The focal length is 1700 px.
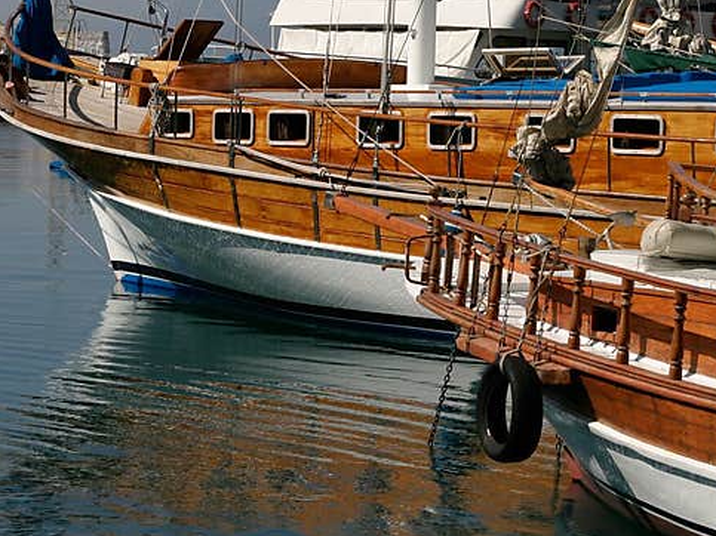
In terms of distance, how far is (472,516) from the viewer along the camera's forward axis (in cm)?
1292

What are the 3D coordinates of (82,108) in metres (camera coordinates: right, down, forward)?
(-4.22, -2.44, 25.91)

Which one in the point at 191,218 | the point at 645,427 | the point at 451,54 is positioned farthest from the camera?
the point at 451,54

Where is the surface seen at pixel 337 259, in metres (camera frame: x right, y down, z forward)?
(-0.26, -0.10, 21.62)

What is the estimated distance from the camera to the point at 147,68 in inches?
1015

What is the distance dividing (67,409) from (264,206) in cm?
615

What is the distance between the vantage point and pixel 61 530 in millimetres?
12072

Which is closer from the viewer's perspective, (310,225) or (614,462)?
(614,462)

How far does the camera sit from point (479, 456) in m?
14.8

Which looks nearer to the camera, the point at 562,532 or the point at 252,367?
the point at 562,532

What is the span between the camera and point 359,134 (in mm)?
21698

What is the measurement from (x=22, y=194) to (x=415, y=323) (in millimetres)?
21027

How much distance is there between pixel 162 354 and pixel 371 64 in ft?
29.2

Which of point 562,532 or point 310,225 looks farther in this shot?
point 310,225

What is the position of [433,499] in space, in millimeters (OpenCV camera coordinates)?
(587, 1806, 13315)

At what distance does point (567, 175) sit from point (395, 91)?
645 cm

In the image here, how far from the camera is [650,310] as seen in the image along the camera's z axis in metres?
12.0

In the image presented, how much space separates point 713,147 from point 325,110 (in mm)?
5010

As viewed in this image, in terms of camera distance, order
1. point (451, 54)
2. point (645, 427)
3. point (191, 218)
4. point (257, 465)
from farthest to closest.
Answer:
point (451, 54)
point (191, 218)
point (257, 465)
point (645, 427)

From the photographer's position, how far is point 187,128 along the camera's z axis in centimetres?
2357

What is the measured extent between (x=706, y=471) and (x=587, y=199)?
959 cm

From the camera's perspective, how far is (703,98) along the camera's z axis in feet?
68.6

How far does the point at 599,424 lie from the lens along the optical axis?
12.2 metres
